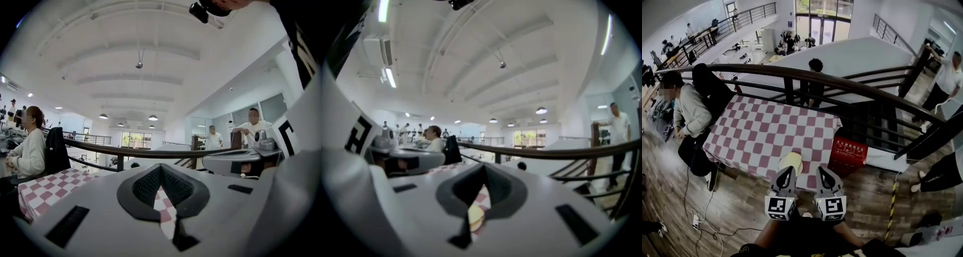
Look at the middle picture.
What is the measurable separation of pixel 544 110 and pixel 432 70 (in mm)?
4629

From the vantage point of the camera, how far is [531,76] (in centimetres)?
238.0

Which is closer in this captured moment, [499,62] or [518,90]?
[499,62]

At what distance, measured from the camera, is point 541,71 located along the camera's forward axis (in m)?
2.06

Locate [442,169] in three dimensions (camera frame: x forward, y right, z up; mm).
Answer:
(742, -458, -480)

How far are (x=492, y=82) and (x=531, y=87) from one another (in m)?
1.90

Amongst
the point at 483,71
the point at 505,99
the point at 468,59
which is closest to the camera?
the point at 468,59

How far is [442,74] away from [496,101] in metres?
3.17

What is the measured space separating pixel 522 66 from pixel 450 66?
8.547ft

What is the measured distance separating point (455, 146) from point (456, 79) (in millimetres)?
3016

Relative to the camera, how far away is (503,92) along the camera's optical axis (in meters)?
3.72

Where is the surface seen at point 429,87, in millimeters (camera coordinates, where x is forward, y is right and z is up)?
(3034, -2675, 1924)

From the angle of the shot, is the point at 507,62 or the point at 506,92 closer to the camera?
the point at 507,62

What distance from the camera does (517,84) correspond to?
118.31 inches

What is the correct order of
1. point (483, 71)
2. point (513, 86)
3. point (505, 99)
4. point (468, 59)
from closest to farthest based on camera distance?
point (468, 59), point (483, 71), point (513, 86), point (505, 99)

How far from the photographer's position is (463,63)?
2095mm

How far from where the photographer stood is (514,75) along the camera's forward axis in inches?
98.68

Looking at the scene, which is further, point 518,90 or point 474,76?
point 518,90

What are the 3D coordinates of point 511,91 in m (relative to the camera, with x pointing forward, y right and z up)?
(3.508, 1.459, 1.826)

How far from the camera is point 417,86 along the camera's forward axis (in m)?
2.69

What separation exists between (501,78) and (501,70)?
419 millimetres

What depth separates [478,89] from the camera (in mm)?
3678

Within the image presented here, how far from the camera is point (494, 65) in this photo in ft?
7.33
